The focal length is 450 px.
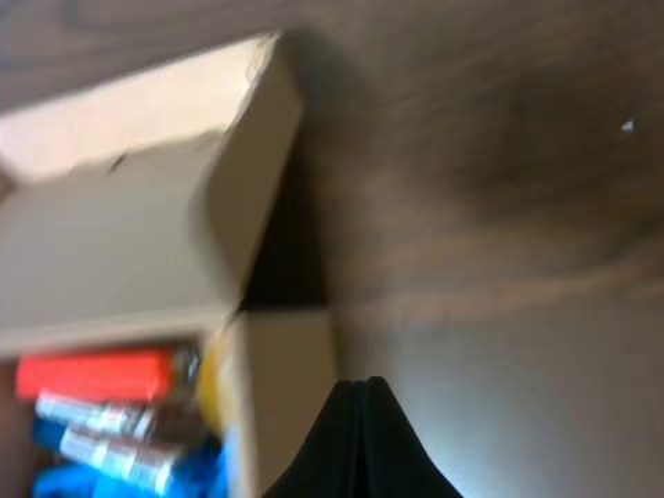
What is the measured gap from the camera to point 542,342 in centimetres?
20.1

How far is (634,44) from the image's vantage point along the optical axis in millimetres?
201

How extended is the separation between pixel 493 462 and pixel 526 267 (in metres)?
0.09

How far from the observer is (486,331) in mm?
210

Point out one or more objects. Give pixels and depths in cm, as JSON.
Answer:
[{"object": "container", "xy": [90, 263], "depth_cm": 19.2}]

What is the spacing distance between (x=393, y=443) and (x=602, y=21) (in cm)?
23.2

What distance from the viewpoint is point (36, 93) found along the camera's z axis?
1.050 ft

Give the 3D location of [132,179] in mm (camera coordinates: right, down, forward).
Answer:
(-105, -37, 244)

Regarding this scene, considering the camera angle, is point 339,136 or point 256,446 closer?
point 256,446

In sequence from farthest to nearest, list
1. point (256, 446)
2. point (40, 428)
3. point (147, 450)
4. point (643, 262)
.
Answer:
1. point (40, 428)
2. point (147, 450)
3. point (643, 262)
4. point (256, 446)

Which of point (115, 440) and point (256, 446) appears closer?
point (256, 446)

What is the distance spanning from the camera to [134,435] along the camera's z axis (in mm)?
226

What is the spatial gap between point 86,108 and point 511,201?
0.23 meters

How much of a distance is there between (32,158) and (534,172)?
28.8 cm

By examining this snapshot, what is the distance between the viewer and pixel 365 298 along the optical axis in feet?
0.75

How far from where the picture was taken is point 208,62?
0.738 feet

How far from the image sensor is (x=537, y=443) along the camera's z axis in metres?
0.20

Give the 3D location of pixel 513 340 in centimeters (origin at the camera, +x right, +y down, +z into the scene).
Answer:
(8.5, 4.3, 20.5)
